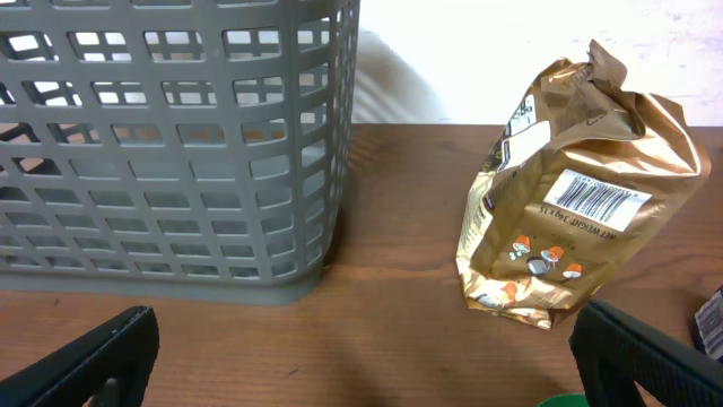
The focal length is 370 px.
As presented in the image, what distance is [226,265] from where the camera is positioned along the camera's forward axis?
26.5 cm

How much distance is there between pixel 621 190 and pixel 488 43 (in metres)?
0.41

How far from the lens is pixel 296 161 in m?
0.22

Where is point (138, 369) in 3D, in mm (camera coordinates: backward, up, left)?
(-87, -40, 53)

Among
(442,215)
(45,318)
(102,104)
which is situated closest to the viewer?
(102,104)

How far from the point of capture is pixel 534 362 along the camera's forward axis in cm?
26.2

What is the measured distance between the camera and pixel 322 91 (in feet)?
0.69

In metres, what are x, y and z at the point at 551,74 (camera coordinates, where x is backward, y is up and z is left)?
(-0.354, 0.124, -0.188)

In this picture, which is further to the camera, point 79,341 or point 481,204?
point 481,204

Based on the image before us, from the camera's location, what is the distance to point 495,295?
287 millimetres

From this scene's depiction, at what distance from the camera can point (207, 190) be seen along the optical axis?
22.0cm

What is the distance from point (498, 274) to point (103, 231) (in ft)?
0.91

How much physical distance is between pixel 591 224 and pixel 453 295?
0.423ft

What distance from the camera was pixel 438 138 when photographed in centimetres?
56.9

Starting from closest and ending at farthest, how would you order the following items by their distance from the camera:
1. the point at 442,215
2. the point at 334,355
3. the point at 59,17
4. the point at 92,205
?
1. the point at 59,17
2. the point at 92,205
3. the point at 334,355
4. the point at 442,215

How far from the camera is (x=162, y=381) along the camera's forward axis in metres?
0.26

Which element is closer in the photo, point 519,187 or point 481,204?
point 519,187

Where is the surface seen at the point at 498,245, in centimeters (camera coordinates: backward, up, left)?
(-26.3, -3.2, -10.1)

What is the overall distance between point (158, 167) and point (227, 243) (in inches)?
2.58

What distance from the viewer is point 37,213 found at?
23.3 centimetres

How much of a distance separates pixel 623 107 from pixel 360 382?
0.791 ft

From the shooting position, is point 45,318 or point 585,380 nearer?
point 585,380

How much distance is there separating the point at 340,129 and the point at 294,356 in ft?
0.57
